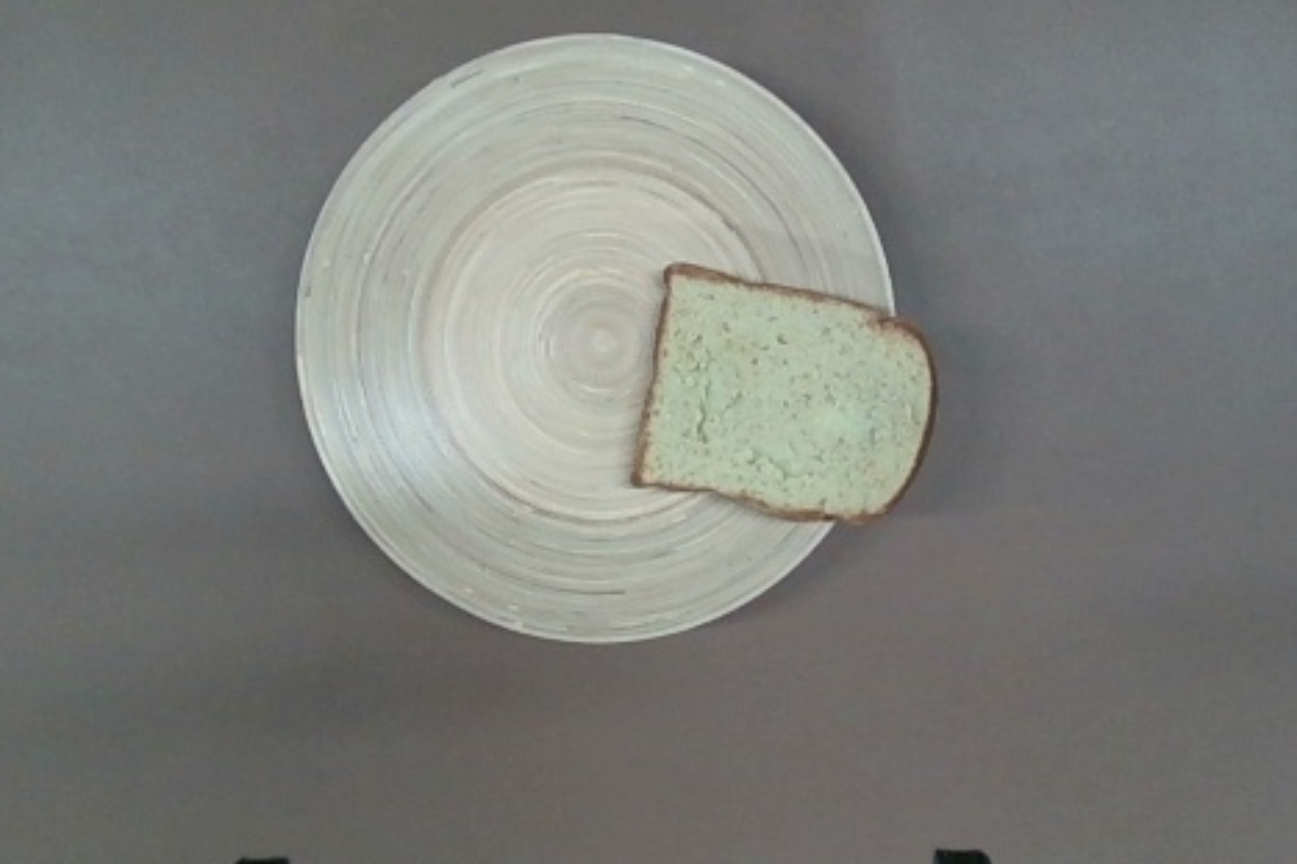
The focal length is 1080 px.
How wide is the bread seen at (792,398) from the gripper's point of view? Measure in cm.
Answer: 13.9 cm.
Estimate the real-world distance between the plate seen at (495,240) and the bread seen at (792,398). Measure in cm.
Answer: 17.4 cm.
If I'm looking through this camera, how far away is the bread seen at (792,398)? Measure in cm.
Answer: 52.7 cm.
